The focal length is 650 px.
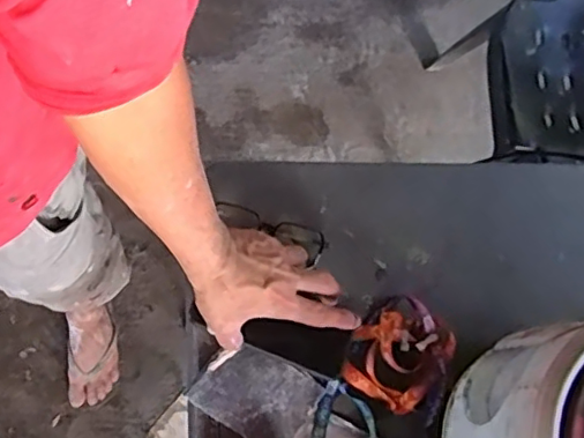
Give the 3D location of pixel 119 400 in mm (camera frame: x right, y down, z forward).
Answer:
(-369, 387, 1316)

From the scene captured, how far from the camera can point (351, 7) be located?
1669 millimetres

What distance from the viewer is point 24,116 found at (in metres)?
0.406

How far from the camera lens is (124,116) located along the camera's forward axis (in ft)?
1.312

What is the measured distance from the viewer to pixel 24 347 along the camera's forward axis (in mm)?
1281

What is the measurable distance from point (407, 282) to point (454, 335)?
0.073m

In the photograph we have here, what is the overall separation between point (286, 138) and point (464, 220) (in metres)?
0.779

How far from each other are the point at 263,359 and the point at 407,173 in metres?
0.278

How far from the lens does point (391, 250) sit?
2.501ft

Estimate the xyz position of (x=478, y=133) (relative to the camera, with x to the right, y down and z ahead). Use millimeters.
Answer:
(417, -196, 1638)

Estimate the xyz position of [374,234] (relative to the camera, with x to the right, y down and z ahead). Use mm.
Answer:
(86, 18, 761)

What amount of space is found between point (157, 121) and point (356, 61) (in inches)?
49.79

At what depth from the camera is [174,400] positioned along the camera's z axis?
4.384 feet

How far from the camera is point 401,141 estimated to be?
5.276 feet

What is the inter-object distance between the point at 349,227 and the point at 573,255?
0.878 feet

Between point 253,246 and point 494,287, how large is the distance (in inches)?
12.50

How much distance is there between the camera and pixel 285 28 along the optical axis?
63.72 inches

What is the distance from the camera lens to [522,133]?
123.4 centimetres
